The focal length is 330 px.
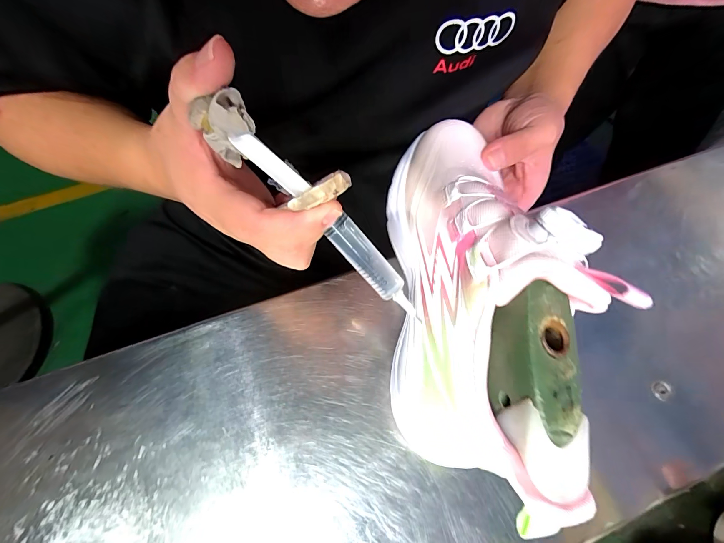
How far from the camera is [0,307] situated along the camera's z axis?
36.74 inches

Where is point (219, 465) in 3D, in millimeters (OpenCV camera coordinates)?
(-97, 132, 224)

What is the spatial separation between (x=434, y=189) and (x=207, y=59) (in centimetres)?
14.2

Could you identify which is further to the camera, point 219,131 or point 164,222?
point 164,222

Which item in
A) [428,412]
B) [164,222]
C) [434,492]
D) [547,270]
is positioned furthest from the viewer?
[164,222]

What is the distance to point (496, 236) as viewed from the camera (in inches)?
6.63

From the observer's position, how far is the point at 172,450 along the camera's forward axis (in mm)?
227

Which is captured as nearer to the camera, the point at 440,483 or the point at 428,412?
the point at 428,412

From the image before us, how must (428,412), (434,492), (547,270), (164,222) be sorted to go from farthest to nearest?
(164,222) → (434,492) → (428,412) → (547,270)

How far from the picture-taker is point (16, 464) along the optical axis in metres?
0.22

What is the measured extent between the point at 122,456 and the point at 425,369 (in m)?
0.21

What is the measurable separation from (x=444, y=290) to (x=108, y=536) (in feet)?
0.83

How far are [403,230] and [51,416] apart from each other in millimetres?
280

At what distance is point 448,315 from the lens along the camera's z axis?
181 mm

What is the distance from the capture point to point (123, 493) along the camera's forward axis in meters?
0.22

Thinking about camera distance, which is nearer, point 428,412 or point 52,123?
point 428,412

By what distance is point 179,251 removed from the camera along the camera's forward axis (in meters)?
0.45

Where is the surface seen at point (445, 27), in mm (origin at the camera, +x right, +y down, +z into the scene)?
(53, -155, 210)

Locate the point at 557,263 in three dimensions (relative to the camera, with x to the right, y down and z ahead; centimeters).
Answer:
(8.2, -0.3, 13.9)

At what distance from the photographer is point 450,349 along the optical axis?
176 millimetres

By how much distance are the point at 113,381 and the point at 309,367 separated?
14.1 cm

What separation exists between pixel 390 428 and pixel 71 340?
3.541ft

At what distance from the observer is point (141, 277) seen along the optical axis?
1.474 ft
